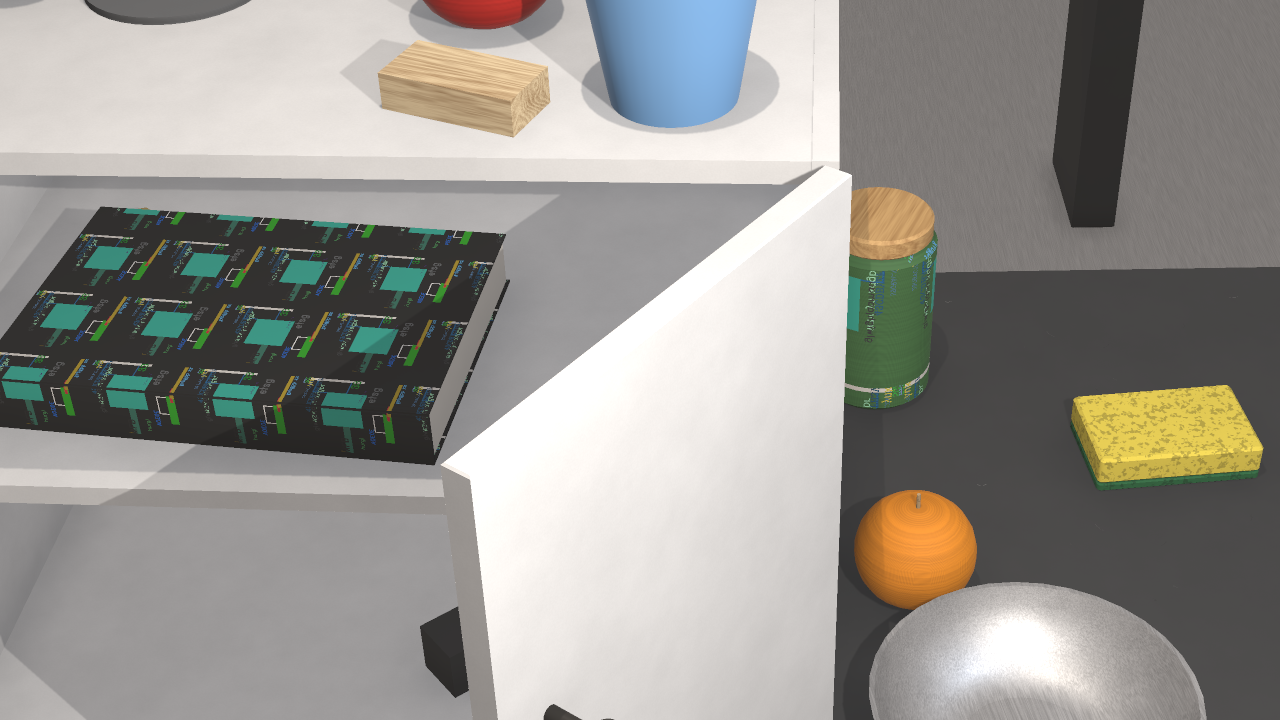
**Question:** What's the range from the camera to the sponge at pixel [1165, 437], in centimetres? Leave out the unit.
**Answer:** 125.7

**Question:** Less than 53 centimetres between the lens and the point at [725, 207]?
**Answer:** no

**Question:** The point at [194, 57] — depth, in centimetres? Leave out the unit.
**Answer:** 92.0

**Question:** How far is the jar at pixel [889, 297] from me, looking through this camera, in centimetres? Leave out the unit.
**Answer:** 127.0

**Question:** camera to the block at pixel [464, 88] distance pls
In centimetres, please. Leave out the unit.
**Answer:** 84.7

**Question:** The point at [1252, 13] is how far from the camera, in centimetres? Leave out the unit.
**Answer:** 348.8

**Question:** Which is the more faraway one, the point at [845, 51] or the point at [25, 5]?
**Answer:** point at [845, 51]

